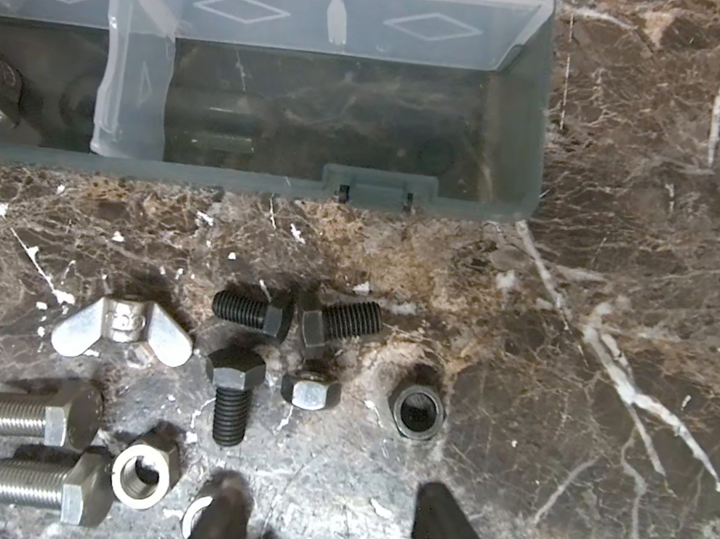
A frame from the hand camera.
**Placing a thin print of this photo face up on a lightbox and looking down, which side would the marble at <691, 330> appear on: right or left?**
right

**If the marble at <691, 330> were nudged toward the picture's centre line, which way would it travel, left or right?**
left

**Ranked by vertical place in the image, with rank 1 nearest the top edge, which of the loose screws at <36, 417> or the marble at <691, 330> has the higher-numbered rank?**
the loose screws

